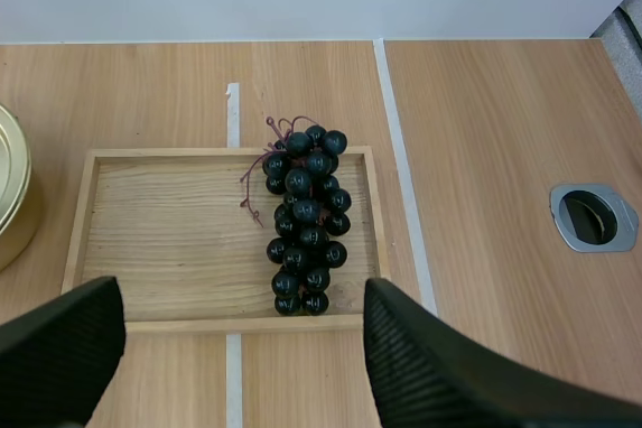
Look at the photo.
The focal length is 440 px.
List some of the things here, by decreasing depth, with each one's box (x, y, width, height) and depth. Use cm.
wooden tray: [63, 147, 326, 186]; 37.4 cm
black grape bunch: [241, 117, 111, 198]; 34.6 cm

